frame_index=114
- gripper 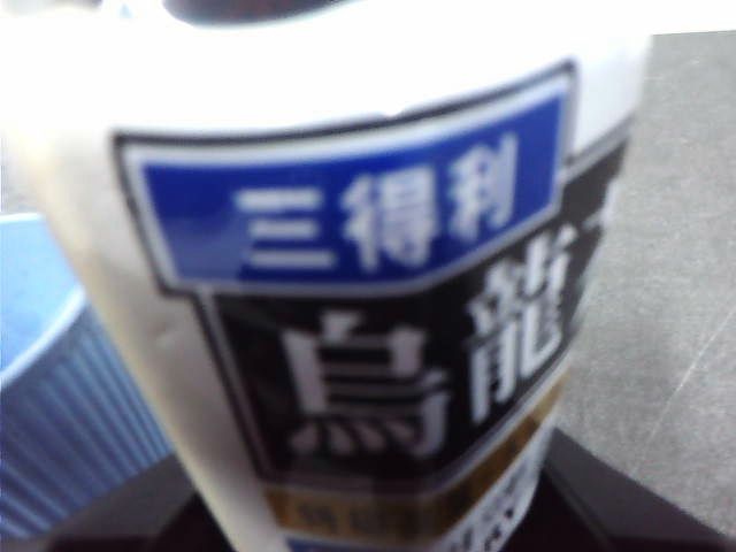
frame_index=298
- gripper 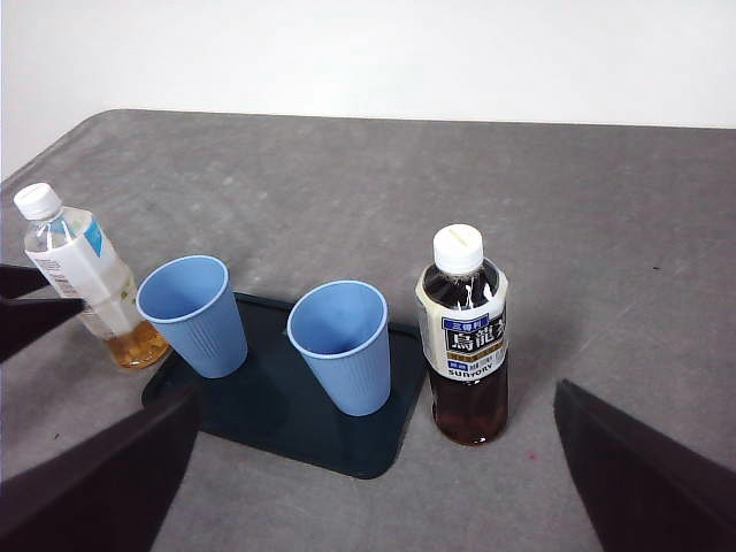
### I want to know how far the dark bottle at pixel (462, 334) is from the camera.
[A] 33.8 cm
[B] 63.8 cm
[A]

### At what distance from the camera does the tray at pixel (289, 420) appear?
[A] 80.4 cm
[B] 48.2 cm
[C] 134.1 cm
[B]

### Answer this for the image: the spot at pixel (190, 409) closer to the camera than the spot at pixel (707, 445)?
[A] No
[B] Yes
[B]

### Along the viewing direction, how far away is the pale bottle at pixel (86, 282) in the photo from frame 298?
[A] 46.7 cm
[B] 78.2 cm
[A]

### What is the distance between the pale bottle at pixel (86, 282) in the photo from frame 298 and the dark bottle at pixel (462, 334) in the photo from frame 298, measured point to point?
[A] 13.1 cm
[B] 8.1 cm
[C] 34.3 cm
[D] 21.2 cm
[C]

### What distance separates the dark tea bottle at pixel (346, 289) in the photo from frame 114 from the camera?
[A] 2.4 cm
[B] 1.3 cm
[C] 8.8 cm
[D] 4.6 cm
[D]

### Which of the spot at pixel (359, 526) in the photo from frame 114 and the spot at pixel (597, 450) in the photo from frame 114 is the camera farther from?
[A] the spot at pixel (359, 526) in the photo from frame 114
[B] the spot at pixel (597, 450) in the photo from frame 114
[B]

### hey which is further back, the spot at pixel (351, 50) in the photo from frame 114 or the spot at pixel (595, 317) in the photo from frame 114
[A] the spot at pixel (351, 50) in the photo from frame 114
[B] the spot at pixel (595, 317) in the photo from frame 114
[B]

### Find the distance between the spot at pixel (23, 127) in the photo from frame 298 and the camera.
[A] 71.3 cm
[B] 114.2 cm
[B]

